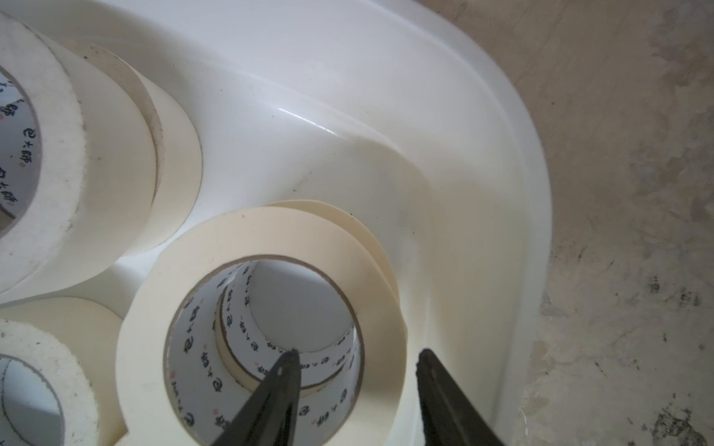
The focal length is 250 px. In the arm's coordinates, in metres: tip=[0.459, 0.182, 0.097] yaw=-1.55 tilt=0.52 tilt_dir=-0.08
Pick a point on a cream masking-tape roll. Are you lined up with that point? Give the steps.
Cream masking-tape roll: pixel (231, 239)
Going straight down, the gripper lands at: (355, 356)
Error right in the picture ~ -0.050 m
Error up in the picture ~ 0.044 m
Picture right, in the arm's axes = (cos(yaw), sin(yaw)) = (cos(-1.55), sin(-1.55)) = (0.021, -1.000)
Picture up, in the arm's axes = (-sin(yaw), cos(yaw)) = (1.000, 0.021)
Move = error right * picture right + error up * picture up = -0.050 * (0.021, -1.000) + 0.044 * (1.000, 0.021) = (0.043, 0.051) m
Target = tip + move = (0.459, 0.182) + (0.043, 0.051) = (0.502, 0.233) m
Length of the move = sqrt(0.043**2 + 0.051**2) = 0.067 m
Lined up (within 0.02 m)? 0.067 >= 0.02, so no
